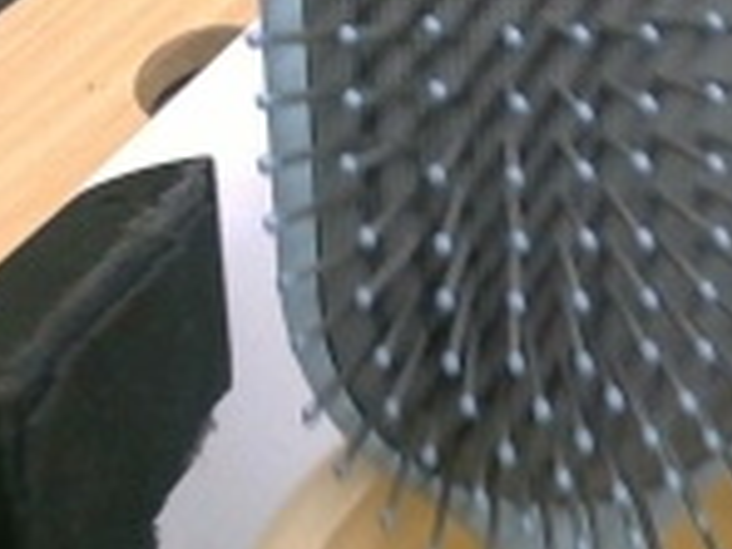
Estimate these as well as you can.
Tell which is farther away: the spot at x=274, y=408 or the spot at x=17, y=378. The spot at x=274, y=408.
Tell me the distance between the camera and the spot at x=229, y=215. 30.9 cm.
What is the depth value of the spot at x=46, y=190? 34.1 cm.
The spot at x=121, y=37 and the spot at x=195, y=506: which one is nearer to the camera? The spot at x=195, y=506.
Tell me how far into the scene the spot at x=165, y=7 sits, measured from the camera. 38.8 cm.
